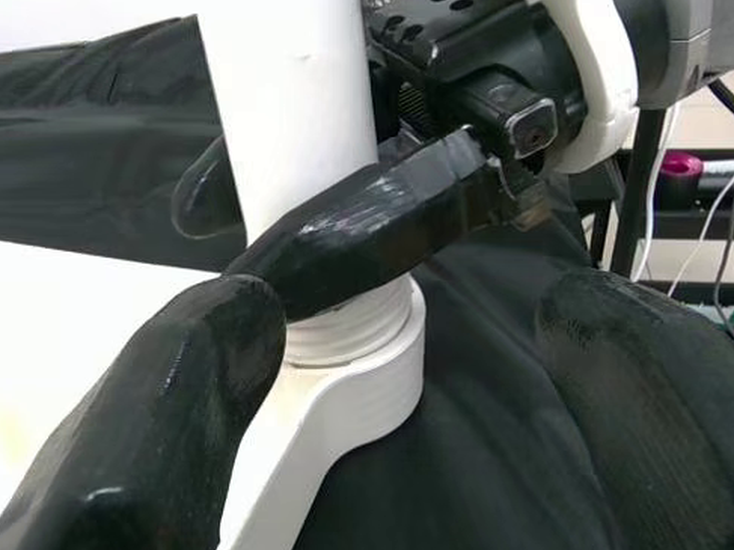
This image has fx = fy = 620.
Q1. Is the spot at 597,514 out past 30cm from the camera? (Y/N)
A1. N.

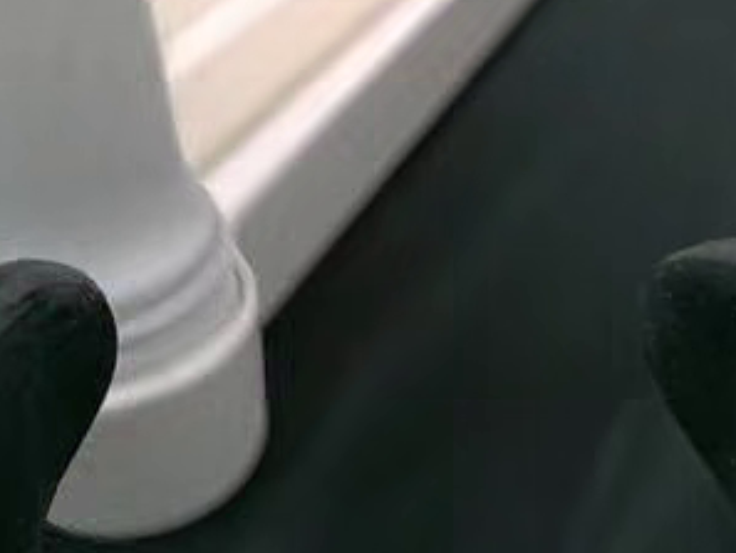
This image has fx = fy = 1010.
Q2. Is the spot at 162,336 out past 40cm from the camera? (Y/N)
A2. N.

